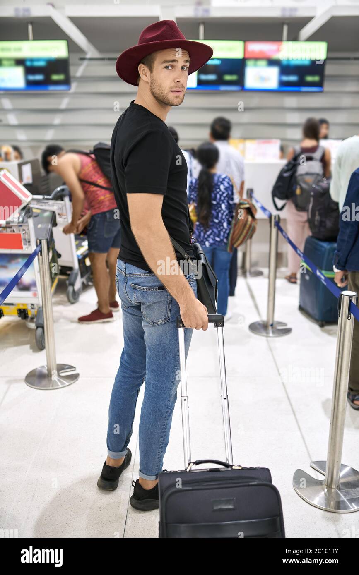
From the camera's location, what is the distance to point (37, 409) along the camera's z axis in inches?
114

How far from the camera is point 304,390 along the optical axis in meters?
3.16

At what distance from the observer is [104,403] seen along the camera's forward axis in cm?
296

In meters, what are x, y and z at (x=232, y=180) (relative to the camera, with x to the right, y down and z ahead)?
(0.39, -0.79, 3.73)

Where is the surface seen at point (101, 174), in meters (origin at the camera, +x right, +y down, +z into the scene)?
(-0.60, -0.88, 3.89)

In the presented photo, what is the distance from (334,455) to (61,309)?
3.00 metres

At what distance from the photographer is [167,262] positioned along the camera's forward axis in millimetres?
1627

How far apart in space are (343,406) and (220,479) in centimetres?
90

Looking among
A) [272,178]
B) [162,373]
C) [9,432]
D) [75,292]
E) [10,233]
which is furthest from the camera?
[272,178]

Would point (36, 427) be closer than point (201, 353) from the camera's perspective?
Yes

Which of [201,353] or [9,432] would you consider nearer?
[9,432]

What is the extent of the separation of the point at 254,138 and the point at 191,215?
16.1ft

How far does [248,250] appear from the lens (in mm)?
5703

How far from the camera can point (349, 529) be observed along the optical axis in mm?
2014

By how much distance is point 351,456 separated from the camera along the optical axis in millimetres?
2504

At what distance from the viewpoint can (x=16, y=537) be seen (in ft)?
6.40

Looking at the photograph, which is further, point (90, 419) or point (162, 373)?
point (90, 419)

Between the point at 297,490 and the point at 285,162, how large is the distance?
4.56 meters

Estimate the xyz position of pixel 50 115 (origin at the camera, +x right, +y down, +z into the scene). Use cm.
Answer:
(-209, -281, 818)

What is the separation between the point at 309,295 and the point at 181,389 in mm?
2838

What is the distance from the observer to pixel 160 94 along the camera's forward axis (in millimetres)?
1612

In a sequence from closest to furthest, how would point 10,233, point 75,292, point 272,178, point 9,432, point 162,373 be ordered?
point 162,373, point 9,432, point 10,233, point 75,292, point 272,178

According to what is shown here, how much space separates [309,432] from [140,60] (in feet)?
6.65
